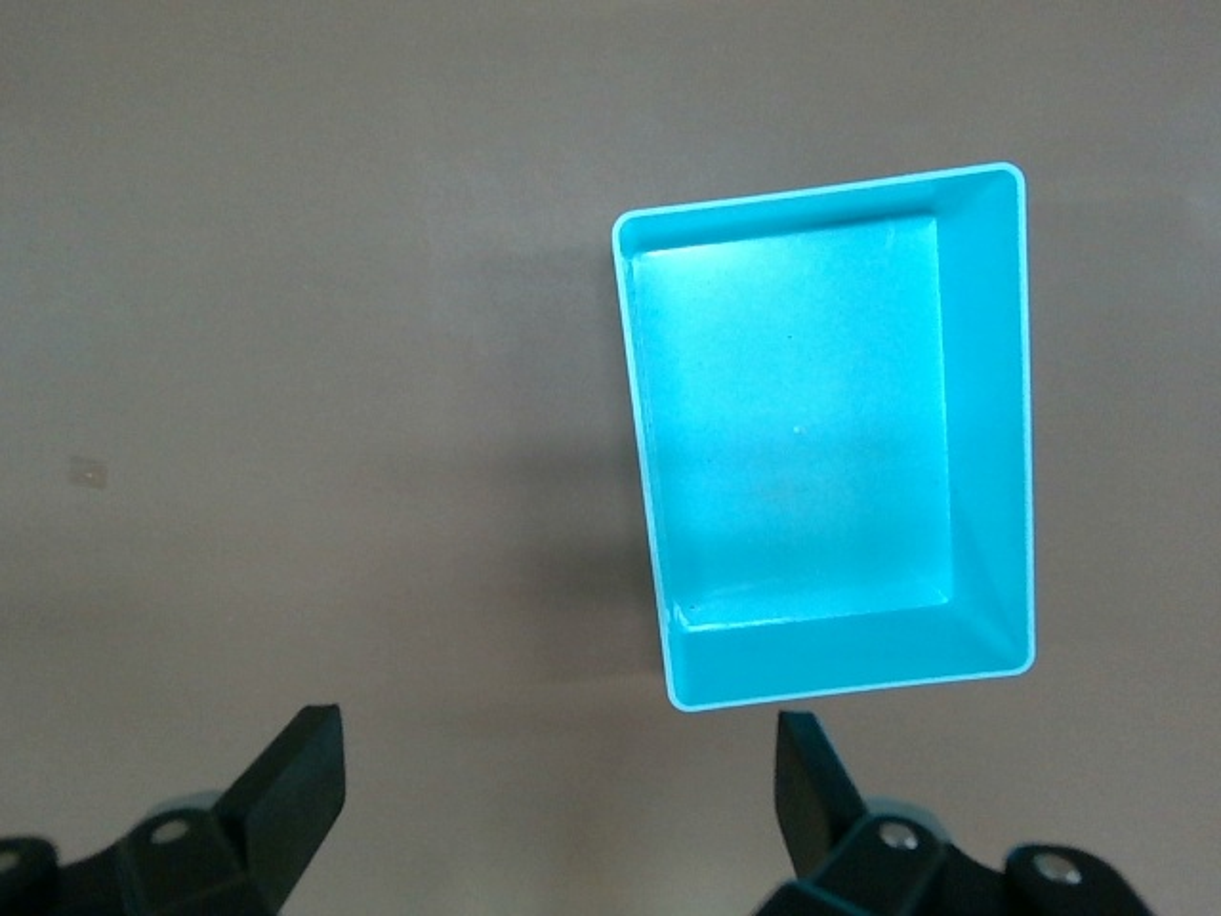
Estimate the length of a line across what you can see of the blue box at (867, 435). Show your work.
Actual span ≈ 25.8 cm
Opposite edges: (641, 462), (1029, 416)
Span in pixels = √((1029 - 641)² + (462 - 416)²) = 391 px
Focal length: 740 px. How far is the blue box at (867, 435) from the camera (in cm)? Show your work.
Distance from the camera = focal length × actual span / span in pixels = 740 × 25.8 / 391 = 48.8 cm
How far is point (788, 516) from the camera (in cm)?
56.1
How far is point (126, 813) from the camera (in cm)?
61.5
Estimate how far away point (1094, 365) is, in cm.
53.6
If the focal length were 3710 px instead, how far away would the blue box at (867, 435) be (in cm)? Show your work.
Distance from the camera = focal length × actual span / span in pixels = 3710 × 25.8 / 391 = 244.8 cm
